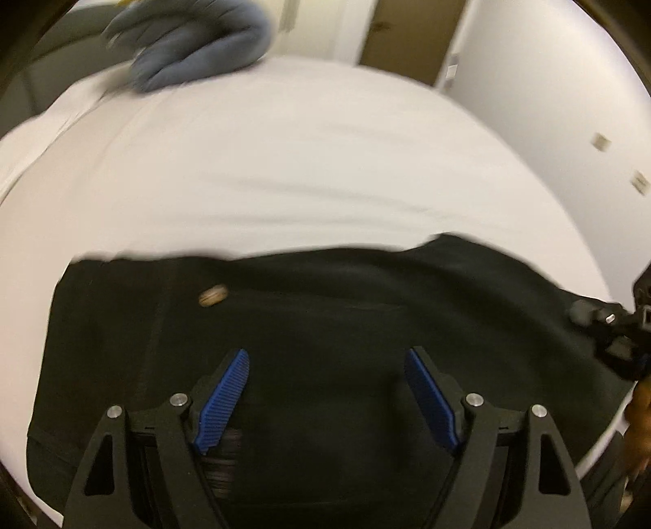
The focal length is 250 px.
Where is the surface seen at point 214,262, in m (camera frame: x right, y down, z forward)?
(-0.074, -0.011, 0.154)

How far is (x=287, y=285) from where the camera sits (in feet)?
0.503

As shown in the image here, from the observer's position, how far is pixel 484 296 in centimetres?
16.4

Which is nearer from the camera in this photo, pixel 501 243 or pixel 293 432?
pixel 293 432

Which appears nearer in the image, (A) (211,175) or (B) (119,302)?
(B) (119,302)

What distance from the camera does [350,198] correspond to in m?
0.241

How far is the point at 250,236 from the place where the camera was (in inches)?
7.57

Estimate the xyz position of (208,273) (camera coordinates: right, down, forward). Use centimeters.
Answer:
(-7.6, -0.3, 15.1)

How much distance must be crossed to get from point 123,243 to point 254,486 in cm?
20.9

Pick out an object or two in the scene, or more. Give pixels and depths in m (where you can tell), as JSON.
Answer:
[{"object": "black pants", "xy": [326, 318], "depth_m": 0.145}, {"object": "blurry blue cloth", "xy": [195, 49]}, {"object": "white bed sheet", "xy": [285, 163], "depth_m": 0.259}]

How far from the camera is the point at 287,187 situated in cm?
23.5

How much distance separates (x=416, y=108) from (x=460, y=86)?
195.4 cm

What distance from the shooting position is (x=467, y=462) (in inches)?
1.72

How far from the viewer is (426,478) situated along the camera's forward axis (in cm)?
9.2

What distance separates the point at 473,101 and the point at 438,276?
233.3 cm

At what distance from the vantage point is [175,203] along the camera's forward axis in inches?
7.84

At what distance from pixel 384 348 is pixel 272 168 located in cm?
21.6

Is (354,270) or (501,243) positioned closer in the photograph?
(354,270)
